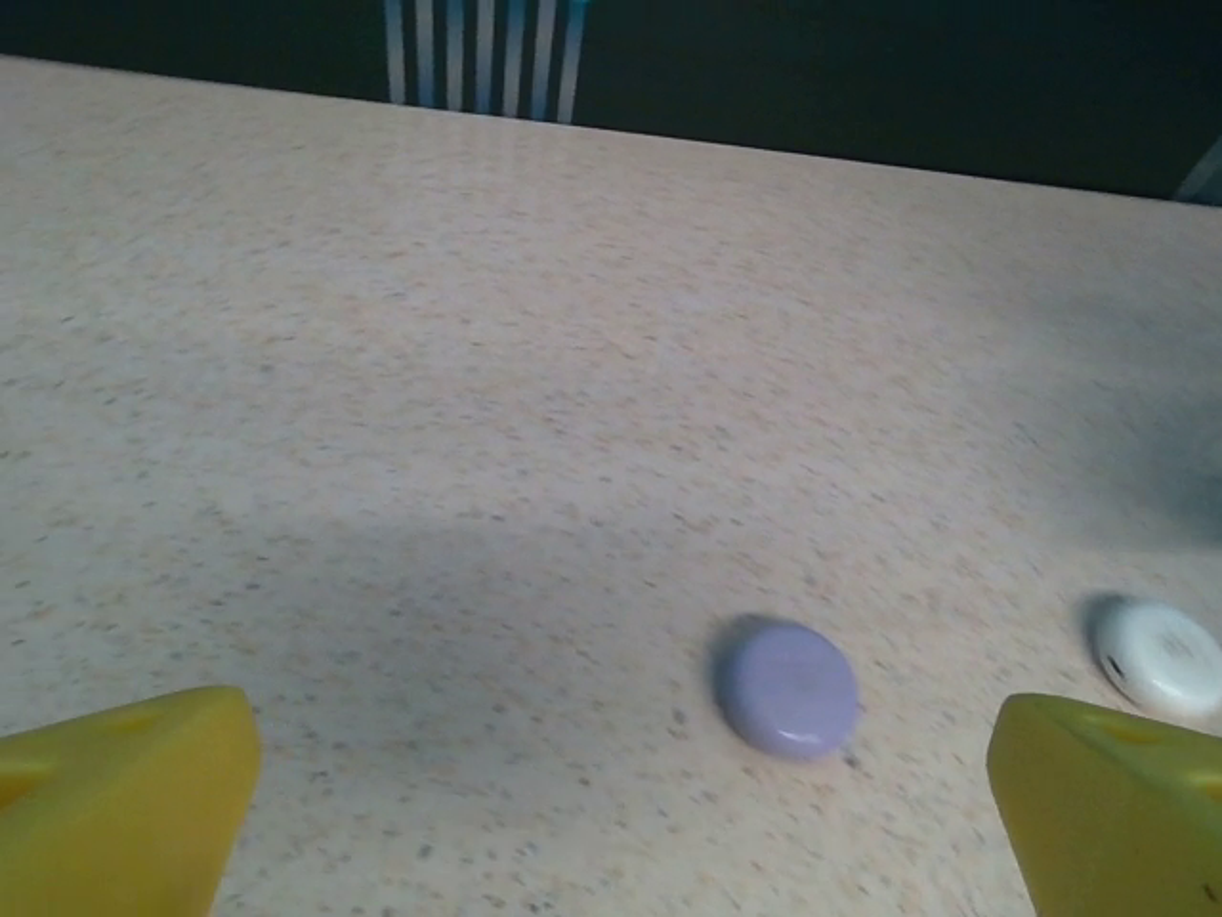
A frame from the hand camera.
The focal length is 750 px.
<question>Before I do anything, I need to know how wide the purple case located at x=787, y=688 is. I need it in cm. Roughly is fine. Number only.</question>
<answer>5</answer>
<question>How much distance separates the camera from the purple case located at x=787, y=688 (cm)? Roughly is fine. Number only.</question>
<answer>26</answer>
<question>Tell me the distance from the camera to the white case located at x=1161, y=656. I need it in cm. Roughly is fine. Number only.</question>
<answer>29</answer>
